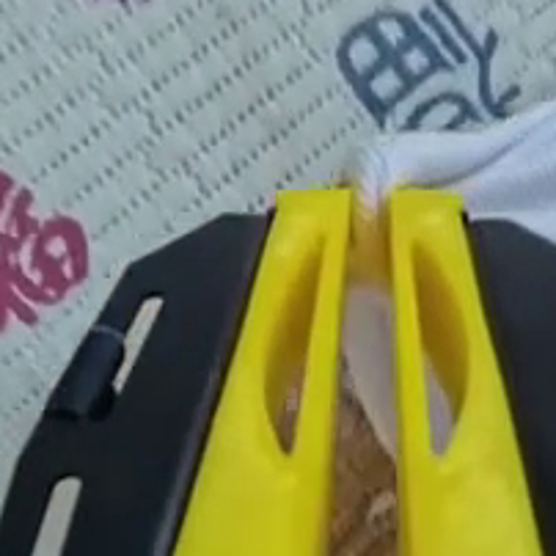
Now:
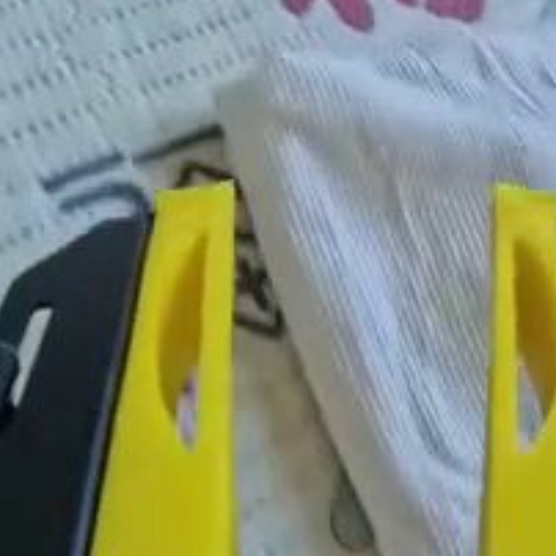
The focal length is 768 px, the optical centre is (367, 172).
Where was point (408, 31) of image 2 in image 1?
out of view
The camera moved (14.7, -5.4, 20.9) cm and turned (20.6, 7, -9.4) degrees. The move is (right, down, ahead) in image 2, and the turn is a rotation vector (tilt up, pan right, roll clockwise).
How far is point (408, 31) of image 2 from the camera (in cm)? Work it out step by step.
In image 1: out of view, so can't triangulate
Estimated depth: about 40.6 cm
